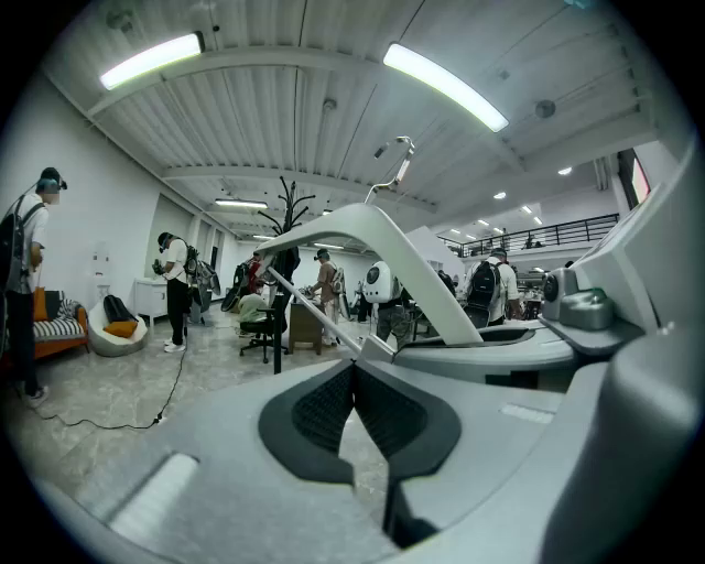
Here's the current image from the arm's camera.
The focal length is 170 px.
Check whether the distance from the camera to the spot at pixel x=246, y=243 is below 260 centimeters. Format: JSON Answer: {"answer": false}
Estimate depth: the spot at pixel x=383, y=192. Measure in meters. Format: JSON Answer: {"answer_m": 3.021}
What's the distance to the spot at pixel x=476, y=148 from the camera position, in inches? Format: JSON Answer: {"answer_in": 60.8}
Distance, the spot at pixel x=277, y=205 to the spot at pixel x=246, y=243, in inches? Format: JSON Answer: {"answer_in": 84.8}
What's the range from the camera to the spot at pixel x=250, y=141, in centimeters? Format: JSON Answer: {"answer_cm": 175.5}
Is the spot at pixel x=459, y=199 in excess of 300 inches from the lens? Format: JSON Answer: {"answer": false}
